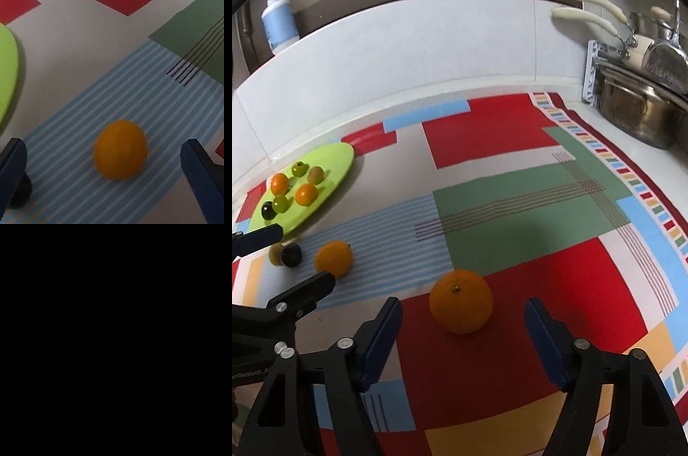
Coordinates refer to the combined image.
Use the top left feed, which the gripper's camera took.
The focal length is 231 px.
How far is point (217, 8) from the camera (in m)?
0.239
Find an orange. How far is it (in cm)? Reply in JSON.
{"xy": [120, 150], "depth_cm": 12.2}
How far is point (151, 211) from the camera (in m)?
0.122
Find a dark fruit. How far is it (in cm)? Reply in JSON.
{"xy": [21, 195], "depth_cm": 12.1}
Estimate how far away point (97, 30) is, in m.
0.228
